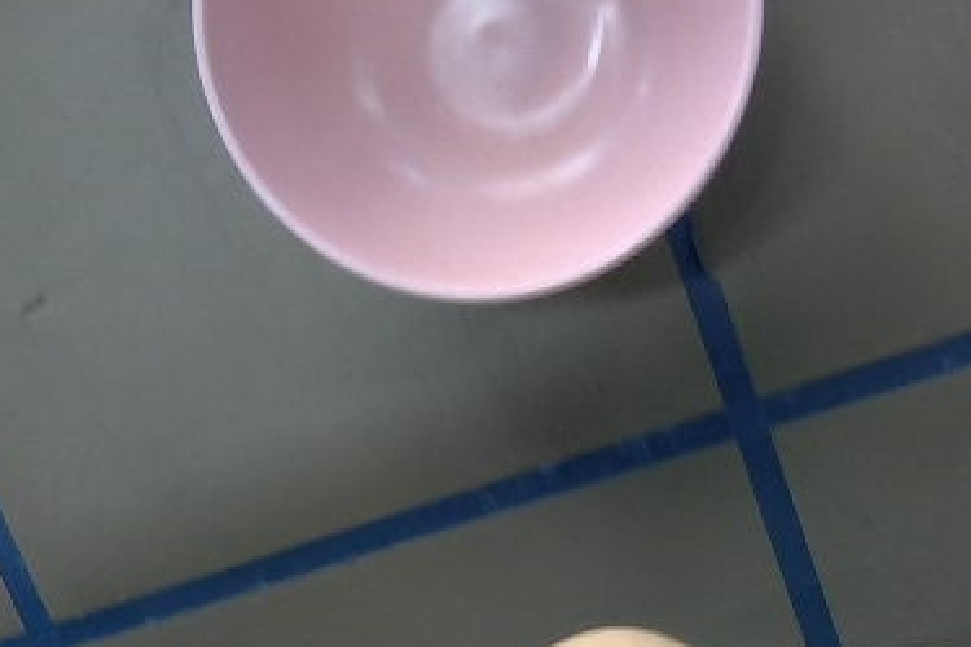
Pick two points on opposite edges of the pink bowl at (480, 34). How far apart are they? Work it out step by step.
Real span ≈ 13.3 cm
Edges: (200, 63), (754, 63)
Apparent span = 754 − 200 = 554 px
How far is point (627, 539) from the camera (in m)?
0.36
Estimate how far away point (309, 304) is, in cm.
35.7
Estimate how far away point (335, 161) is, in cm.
31.7
